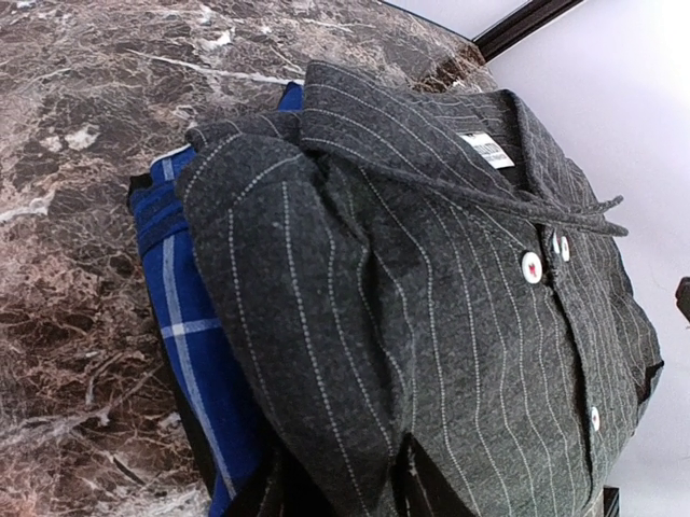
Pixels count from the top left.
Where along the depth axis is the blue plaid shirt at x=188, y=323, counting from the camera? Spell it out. nine centimetres
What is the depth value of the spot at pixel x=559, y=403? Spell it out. eleven centimetres
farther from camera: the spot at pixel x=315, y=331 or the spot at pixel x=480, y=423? the spot at pixel x=480, y=423
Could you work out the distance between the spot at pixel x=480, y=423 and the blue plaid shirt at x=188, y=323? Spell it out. nine centimetres
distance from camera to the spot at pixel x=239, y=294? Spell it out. eight centimetres
